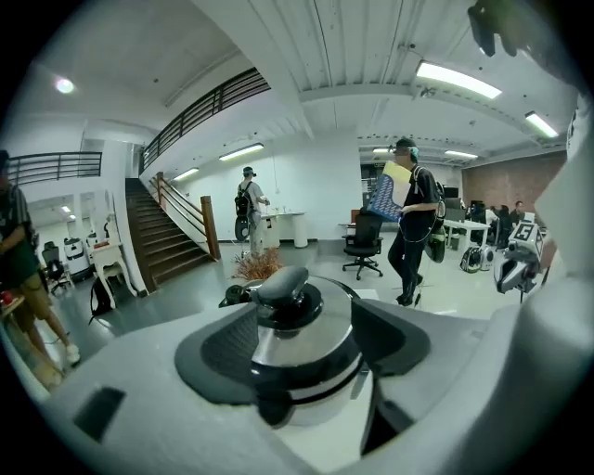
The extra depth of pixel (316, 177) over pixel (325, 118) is 0.75 m.
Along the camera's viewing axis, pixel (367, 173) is 4.81 m out.
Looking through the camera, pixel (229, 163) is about 3.39 m away.
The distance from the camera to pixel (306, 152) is 2.88 m.
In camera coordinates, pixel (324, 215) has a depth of 3.11 m.
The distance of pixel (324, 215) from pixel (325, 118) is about 2.03 m.
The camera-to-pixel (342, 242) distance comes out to 3.14 m.
